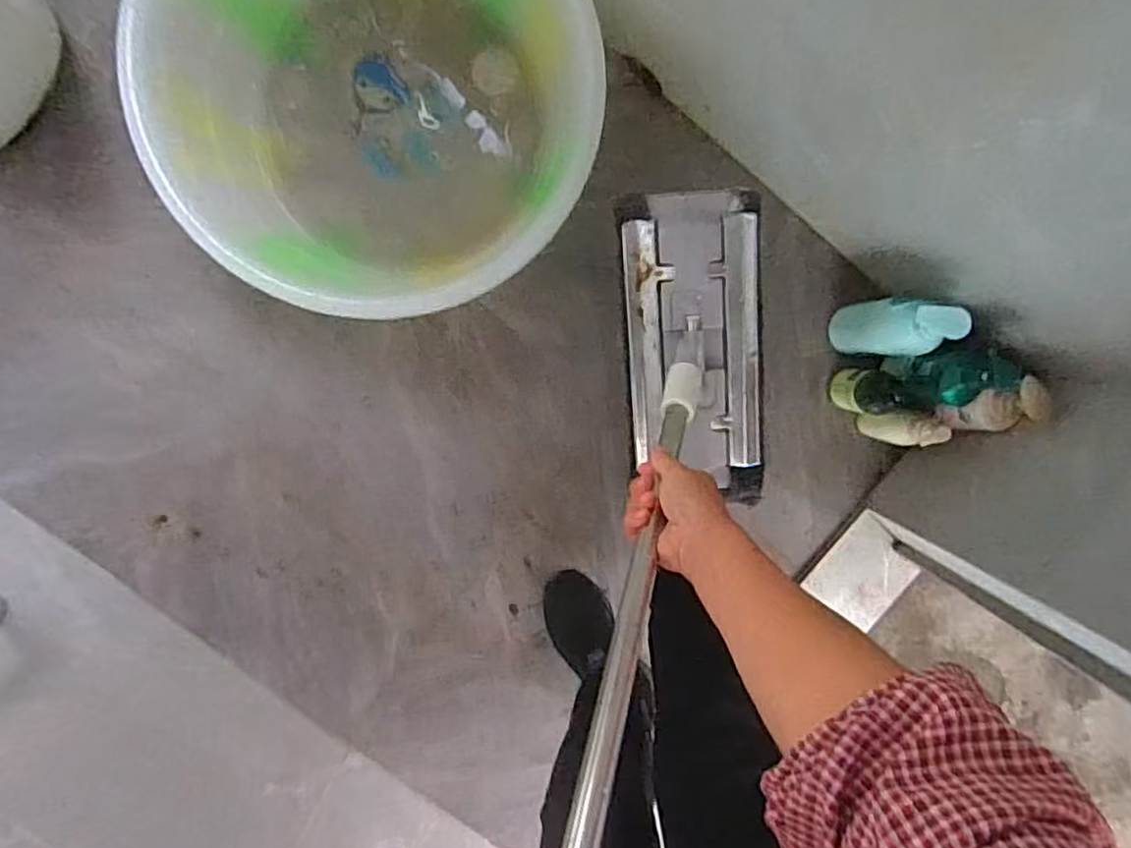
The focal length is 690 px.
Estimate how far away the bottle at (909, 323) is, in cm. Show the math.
Edges: (828, 327), (972, 327)
Physical size: about 19.4 cm
Apparent size = 972 - 828 = 144 px
Distance from the camera = focal length * physical size / apparent size = 690 * 19.4 / 144 = 93.0 cm
